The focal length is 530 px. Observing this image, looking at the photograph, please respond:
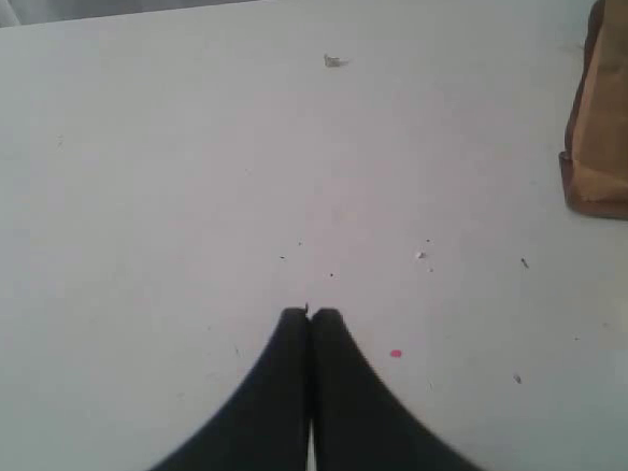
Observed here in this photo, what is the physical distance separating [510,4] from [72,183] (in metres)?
0.52

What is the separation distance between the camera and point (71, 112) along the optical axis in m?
0.53

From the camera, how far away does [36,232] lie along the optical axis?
1.313 feet

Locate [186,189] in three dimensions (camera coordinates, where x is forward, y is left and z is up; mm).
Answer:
(419, 102, 36)

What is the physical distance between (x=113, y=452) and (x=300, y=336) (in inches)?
8.44

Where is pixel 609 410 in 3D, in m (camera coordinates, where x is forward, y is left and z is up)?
(0.263, -0.141, -0.083)

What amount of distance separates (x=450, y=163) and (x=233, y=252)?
0.587 ft

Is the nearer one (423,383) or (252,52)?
(423,383)

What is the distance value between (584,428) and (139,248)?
28.8cm

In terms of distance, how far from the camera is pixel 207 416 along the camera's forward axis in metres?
0.28

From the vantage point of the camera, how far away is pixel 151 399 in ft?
0.95

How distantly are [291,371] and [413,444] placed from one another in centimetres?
2.6

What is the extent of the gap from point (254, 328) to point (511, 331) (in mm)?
145

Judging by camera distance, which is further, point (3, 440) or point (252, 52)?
point (252, 52)

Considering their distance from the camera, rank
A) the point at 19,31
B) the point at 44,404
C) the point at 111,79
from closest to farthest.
the point at 44,404 → the point at 111,79 → the point at 19,31

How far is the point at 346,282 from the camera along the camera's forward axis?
13.14 inches

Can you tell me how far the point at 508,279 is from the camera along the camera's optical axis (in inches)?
12.75

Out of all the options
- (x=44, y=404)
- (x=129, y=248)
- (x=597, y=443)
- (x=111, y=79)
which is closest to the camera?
(x=597, y=443)

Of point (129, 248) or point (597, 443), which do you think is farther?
point (129, 248)

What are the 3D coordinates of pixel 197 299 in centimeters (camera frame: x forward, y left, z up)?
(33.6, 7.4, -4.0)

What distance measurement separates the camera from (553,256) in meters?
0.33

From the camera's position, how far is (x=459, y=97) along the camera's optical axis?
0.48 m

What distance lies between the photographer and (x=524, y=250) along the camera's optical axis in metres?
0.34
